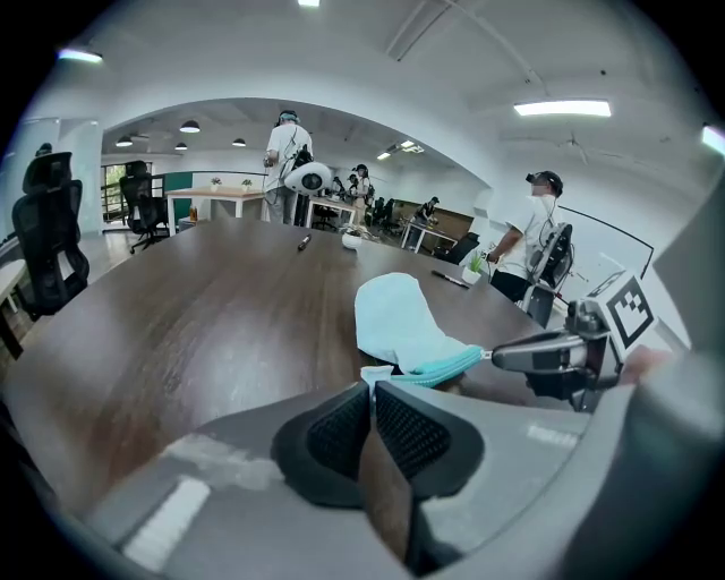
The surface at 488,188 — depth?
Around 265.1 cm.
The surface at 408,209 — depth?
Around 472.4 cm.
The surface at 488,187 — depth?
Around 262.0 cm.
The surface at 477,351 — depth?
Around 18.3 cm.
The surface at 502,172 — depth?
Around 238.3 cm.
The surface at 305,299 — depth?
Around 24.8 cm.
